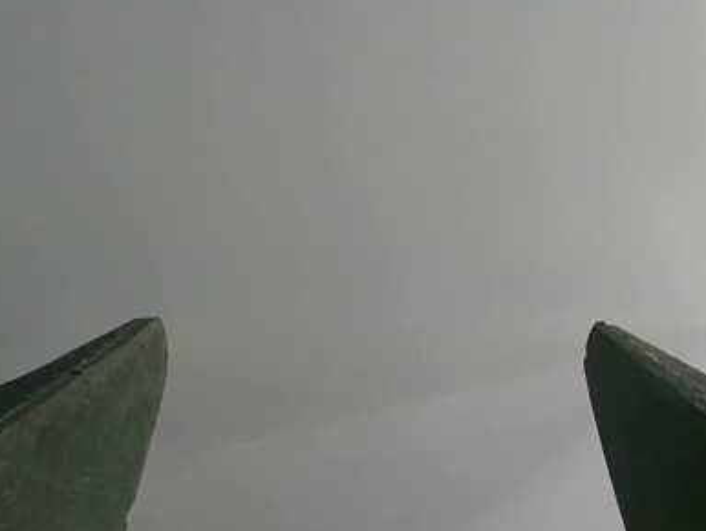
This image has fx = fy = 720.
Camera-to-pixel (x=558, y=13) range?
Answer:
Approx. 38.8 centimetres
Camera-to-pixel (x=97, y=357) range?
Answer:
Approx. 11.9 centimetres
Camera-to-pixel (x=344, y=165) range?
Answer:
Approx. 46.8 centimetres
Camera-to-pixel (x=372, y=163) range?
Answer:
Approx. 47.3 centimetres
Camera-to-pixel (x=582, y=204) range?
Answer:
Approx. 59.5 centimetres
